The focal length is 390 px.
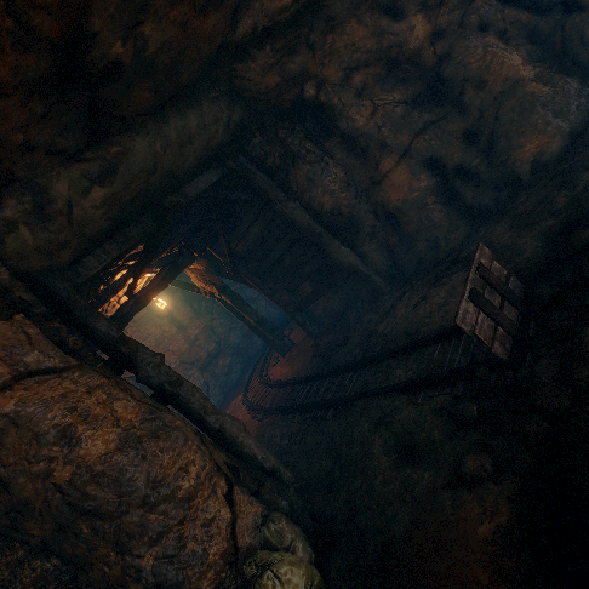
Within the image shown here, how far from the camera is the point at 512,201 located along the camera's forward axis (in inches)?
243

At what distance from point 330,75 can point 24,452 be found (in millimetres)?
7111

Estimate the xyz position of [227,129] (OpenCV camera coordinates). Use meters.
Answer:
(-1.26, -3.09, 6.92)

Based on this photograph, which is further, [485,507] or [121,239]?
[121,239]

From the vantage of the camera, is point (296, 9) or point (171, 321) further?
point (171, 321)

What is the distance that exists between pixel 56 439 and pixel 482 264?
433 cm

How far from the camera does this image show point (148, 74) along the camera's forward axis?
14.2ft

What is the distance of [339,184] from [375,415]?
460 centimetres

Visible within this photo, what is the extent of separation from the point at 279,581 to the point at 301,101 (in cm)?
760

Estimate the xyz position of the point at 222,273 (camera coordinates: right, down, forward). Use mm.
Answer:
(-1996, -616, 10551)

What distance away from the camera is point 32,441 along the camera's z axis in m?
3.55

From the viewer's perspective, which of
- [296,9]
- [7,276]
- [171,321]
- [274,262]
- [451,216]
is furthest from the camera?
[171,321]

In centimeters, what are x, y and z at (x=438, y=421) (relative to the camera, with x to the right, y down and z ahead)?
(142, 124, 407)

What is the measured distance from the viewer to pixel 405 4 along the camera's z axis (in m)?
6.55

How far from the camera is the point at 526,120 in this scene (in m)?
5.96

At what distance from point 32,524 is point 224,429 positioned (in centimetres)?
210

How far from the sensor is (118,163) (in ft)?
17.0

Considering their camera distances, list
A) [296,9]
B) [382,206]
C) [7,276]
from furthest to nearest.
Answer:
[382,206], [296,9], [7,276]

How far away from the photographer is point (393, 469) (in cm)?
403

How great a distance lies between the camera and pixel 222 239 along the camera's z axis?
8833 mm

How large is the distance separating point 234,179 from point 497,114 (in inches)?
190

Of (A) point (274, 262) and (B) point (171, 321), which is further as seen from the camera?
(B) point (171, 321)

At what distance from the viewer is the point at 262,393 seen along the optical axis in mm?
10533
